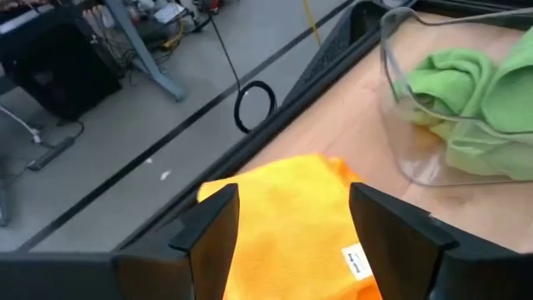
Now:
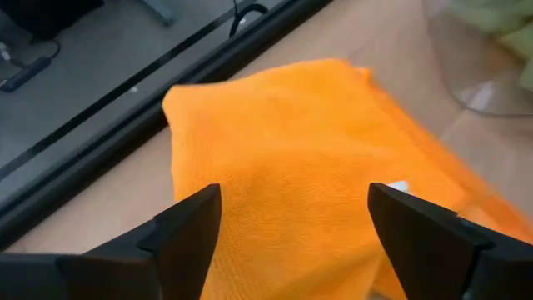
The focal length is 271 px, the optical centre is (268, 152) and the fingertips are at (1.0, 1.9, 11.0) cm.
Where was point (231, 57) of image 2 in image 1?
[245, 152]
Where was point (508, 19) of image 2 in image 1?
[430, 119]
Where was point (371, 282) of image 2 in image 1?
out of view
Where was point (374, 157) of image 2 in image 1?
[345, 224]
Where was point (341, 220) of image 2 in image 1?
[322, 273]
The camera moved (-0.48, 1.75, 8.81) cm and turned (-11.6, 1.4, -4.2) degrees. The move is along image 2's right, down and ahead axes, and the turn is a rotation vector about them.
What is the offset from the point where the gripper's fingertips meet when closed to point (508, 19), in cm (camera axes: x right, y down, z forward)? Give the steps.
Match in image 1: (430, 119)
Lens distortion: small
With the camera's turn undone = (430, 119) rotated by (11.6, -1.4, 4.2) degrees = (432, 74)
Disparity in x = 432 - 508 = -76 px
Pixels from centre = 432 - 268 = 164 px
Depth = (focal length * move right - pixels from centre * move ahead) / disparity = (271 * (-0.48) - 164 * 8.81) / (-76) = (-130.08 - 1444.84) / (-76) = -1574.92 / (-76) = 20.7 cm
Right of the camera: about 18.6 cm
Down from the camera: about -10.3 cm
Offset = (right, down, depth) - fingertips = (18.6, -10.3, 20.7) - (1.0, 1.9, 11.0) = (17.6, -12.2, 9.7) cm
Would closing now pinch that exact spot? no
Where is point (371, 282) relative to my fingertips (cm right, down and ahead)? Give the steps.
Match in image 1: out of view, so can't triangulate
Estimated depth: about 14.1 cm
Right of the camera = (x - centre x) * depth / focal length = (371 - 268) * 14.1 / 271 = 5.4 cm
Down from the camera = (y - centre y) * depth / focal length = (282 - 152) * 14.1 / 271 = 6.8 cm
Offset = (right, down, depth) - fingertips = (5.4, 6.8, 14.1) - (1.0, 1.9, 11.0) = (4.4, 4.9, 3.1) cm
Would closing now pinch that exact spot? no
